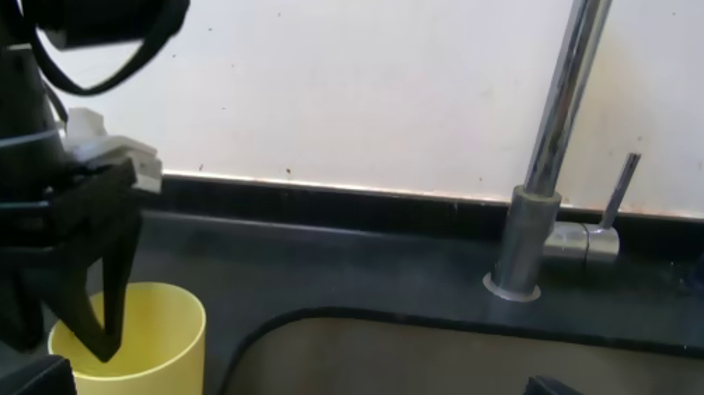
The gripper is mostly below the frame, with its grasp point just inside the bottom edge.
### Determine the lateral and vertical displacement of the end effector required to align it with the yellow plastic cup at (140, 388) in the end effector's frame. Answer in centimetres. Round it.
left: 7, down: 9

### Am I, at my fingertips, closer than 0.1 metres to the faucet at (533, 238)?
No.

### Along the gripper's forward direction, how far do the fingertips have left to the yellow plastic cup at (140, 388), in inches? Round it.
3

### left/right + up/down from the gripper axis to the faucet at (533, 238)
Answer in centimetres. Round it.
right: 19, down: 11

